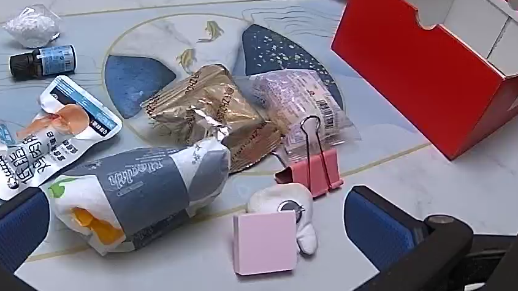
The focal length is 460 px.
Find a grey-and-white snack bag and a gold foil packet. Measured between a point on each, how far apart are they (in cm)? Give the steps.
Grey-and-white snack bag: pixel (141, 195), depth ≈ 26.7 cm
Gold foil packet: pixel (203, 112), depth ≈ 36.0 cm
Gap across the image ≈ 5.7 cm
Depth gap = 36.0 - 26.7 = 9.3 cm
Total distance = √(gap across the image² + depth gap²) = √(5.7² + 9.3²) = 10.9 cm
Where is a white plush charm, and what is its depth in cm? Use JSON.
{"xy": [289, 204], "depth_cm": 32.1}
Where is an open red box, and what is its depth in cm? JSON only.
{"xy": [442, 84], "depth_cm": 42.4}
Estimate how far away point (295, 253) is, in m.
0.307
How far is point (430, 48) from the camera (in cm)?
43.0
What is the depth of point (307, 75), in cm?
42.1
